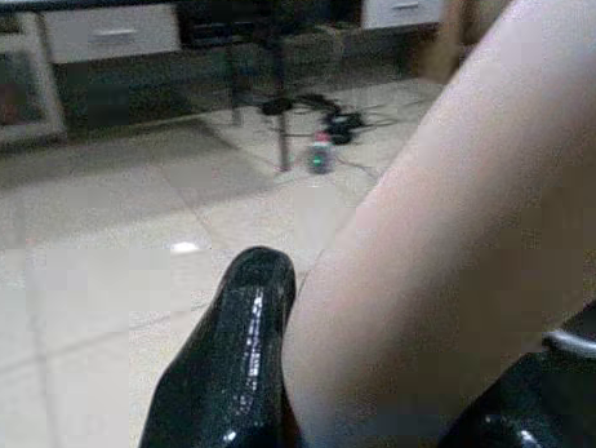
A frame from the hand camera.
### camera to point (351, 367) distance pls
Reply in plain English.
Its depth is about 5.9 centimetres.

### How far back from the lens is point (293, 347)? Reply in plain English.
Around 6.2 centimetres.

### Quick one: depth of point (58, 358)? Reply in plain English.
Looks like 110.7 centimetres.

